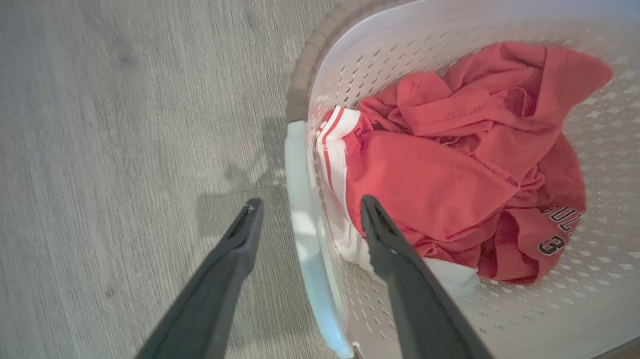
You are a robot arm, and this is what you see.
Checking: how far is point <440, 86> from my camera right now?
Its depth is about 20.8 centimeters.
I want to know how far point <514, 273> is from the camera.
I'd estimate 21.3 centimeters.
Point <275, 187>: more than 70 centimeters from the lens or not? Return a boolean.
false
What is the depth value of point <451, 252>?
Roughly 23.2 centimeters.
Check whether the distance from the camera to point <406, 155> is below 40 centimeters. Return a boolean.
true
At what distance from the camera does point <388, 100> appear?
Roughly 21.5 centimeters from the viewpoint.
